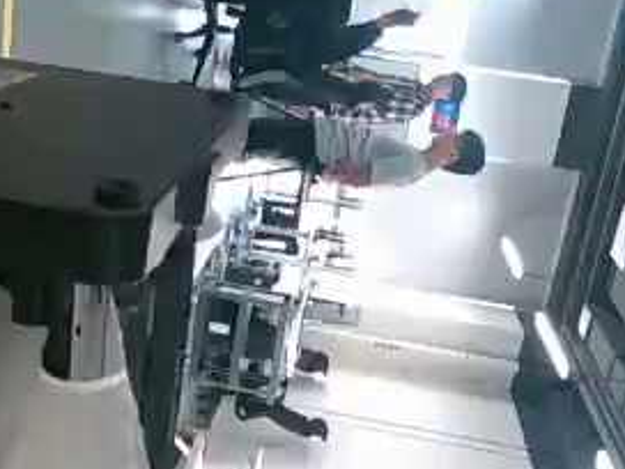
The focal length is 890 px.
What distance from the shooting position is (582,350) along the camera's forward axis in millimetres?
6855

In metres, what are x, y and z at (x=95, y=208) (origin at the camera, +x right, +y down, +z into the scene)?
(-0.057, -0.007, 0.231)

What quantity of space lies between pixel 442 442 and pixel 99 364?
6.593m

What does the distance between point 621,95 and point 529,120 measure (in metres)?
0.665

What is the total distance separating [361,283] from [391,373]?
730 millimetres

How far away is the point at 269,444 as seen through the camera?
20.413 feet

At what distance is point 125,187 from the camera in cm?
24.7

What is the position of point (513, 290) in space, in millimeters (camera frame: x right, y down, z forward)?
(1500, 435, 6903)

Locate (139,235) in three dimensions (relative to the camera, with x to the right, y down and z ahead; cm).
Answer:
(-4.6, 0.0, 23.3)

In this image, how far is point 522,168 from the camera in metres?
6.790

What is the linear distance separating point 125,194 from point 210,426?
6.228 metres

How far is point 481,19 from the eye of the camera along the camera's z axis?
663.1 centimetres

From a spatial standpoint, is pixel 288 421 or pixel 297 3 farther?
pixel 288 421

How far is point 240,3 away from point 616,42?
11.498ft

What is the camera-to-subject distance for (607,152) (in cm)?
677.8

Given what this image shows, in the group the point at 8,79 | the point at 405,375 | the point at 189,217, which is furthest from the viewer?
the point at 405,375

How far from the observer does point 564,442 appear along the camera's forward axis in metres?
6.646

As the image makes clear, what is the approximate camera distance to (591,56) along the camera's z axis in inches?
262.76

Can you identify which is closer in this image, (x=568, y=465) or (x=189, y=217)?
(x=189, y=217)

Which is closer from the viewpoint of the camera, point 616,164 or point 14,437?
point 14,437

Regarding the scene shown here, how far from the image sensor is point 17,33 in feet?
8.119

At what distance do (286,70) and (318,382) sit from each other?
3246mm

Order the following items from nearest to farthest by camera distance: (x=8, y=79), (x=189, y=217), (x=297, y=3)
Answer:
(x=189, y=217) < (x=8, y=79) < (x=297, y=3)
